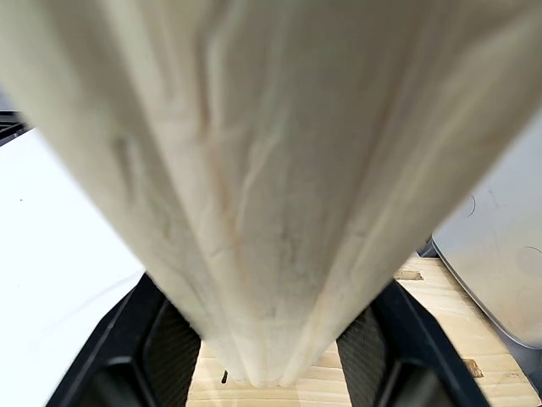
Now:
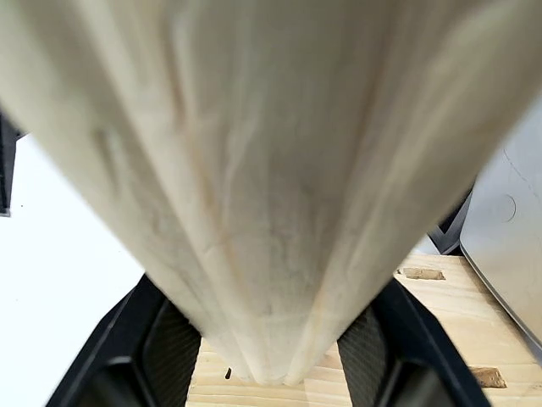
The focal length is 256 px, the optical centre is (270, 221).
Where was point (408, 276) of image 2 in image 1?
hidden
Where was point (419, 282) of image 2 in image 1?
hidden
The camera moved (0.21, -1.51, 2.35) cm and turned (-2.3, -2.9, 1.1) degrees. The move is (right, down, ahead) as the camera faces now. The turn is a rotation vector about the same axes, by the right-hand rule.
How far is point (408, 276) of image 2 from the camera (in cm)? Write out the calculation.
Match in image 1: hidden, so can't triangulate
Depth by eye ≈ 27.3 cm
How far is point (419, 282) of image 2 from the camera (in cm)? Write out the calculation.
Match in image 1: hidden, so can't triangulate
Depth by eye ≈ 26.6 cm
